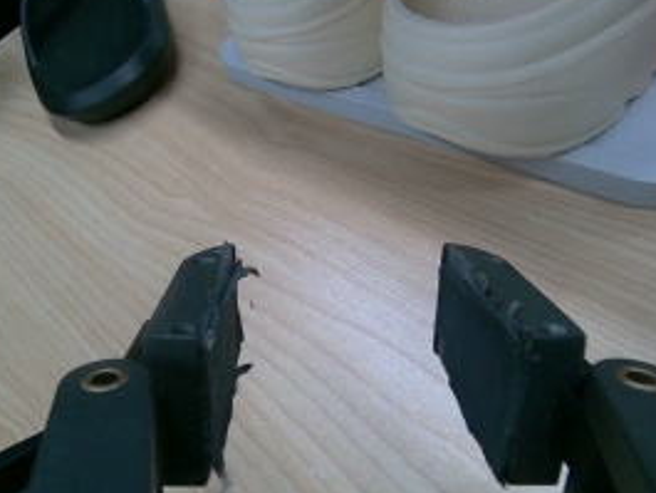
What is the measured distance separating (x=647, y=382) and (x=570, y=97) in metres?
0.125

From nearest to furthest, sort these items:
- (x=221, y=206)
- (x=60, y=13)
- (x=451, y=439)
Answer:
(x=451, y=439) → (x=221, y=206) → (x=60, y=13)

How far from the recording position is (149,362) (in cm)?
7.1

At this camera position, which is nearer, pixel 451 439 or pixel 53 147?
pixel 451 439

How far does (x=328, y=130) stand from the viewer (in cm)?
25.3

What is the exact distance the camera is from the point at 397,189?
0.221 metres

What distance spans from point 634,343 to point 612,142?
7.0 cm

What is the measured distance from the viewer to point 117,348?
0.213m

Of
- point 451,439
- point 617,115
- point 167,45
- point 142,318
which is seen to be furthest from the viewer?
point 167,45

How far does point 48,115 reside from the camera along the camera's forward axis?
339 mm

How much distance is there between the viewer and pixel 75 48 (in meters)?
0.327

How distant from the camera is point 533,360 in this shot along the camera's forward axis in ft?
0.238

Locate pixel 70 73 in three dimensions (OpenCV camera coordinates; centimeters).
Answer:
(-15.3, -10.3, 31.2)

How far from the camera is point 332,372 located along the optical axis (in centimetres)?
18.1

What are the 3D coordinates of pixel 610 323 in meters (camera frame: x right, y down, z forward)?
(0.085, 0.023, 0.166)

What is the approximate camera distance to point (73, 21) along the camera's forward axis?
35.0cm

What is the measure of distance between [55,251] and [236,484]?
15.8cm

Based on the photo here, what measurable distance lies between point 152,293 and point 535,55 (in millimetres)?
168

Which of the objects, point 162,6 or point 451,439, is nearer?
point 451,439

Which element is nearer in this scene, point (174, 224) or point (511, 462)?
point (511, 462)

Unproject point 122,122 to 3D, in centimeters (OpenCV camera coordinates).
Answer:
(-12.0, -7.2, 30.9)

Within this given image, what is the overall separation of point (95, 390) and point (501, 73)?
14.7cm

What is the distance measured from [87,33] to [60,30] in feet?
0.101
